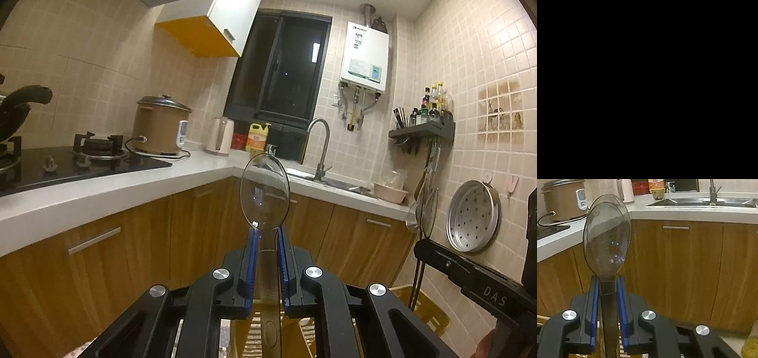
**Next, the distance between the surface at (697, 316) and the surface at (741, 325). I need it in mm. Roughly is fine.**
325

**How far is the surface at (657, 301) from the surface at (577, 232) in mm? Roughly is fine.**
760

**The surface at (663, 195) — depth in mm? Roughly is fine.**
1403

